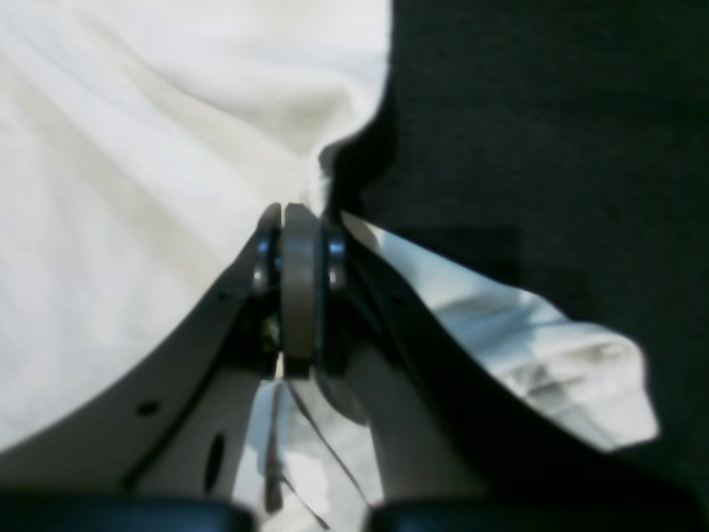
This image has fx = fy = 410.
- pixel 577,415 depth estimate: 4.9 inches
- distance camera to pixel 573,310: 5.3 inches
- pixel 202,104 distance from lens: 5.6 inches
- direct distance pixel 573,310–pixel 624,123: 2.2 inches
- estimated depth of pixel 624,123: 4.8 inches
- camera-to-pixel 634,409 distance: 5.1 inches
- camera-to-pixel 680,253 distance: 5.0 inches
